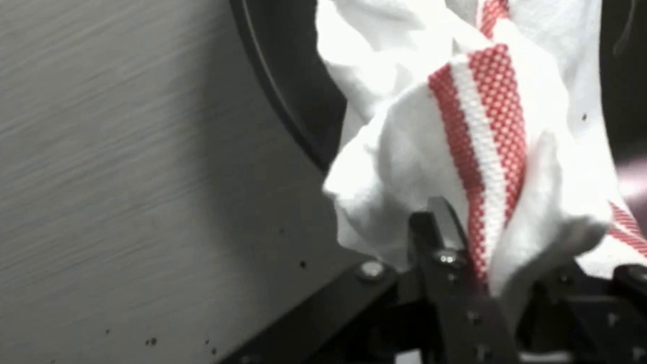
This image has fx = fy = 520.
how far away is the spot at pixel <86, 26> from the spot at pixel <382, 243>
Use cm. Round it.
Somewhere around 21 cm.
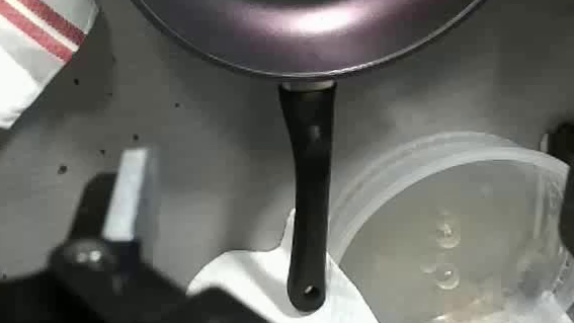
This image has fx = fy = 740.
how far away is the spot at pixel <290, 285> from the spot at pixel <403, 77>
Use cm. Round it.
Somewhere around 19 cm.
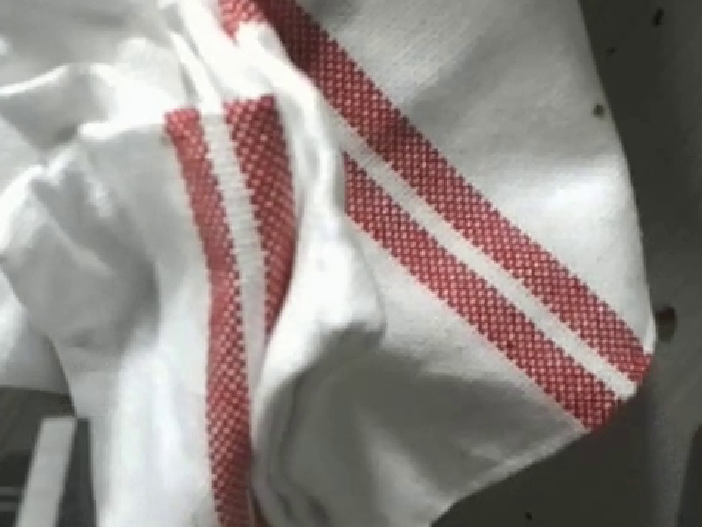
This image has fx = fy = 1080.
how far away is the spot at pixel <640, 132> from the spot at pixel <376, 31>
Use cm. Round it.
Somewhere around 9 cm.
